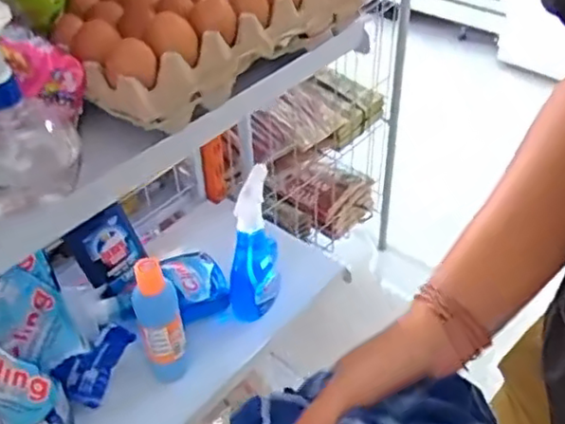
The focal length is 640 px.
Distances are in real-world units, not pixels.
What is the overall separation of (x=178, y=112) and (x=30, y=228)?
0.144 metres

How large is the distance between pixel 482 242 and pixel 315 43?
0.319m

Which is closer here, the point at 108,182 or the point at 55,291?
the point at 108,182

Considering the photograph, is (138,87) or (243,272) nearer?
(138,87)

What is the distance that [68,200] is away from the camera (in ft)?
1.608

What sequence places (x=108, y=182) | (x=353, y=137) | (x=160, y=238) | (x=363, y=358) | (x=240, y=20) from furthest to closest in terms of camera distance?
(x=353, y=137) > (x=160, y=238) > (x=240, y=20) > (x=108, y=182) > (x=363, y=358)

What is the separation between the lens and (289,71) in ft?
2.061

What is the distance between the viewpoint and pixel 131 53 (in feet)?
1.688

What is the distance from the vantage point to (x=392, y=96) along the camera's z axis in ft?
4.493

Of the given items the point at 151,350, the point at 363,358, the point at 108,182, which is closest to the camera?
the point at 363,358

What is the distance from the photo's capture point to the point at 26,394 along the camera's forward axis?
70.3 centimetres

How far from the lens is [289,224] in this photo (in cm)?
137.0

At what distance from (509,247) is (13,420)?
58.1cm

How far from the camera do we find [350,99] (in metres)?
1.271

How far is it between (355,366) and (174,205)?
0.752 meters

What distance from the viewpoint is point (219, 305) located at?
898mm

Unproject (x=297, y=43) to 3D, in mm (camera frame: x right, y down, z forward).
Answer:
(14, -163, 614)

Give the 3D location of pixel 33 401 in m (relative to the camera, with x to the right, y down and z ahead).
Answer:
(-0.264, 0.200, 0.703)

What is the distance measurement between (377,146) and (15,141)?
1041 millimetres

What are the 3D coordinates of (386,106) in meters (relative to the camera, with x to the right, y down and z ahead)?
(0.222, -0.225, 1.360)

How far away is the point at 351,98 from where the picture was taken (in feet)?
4.170

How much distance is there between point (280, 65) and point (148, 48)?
14.0 cm

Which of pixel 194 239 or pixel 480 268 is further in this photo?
pixel 194 239
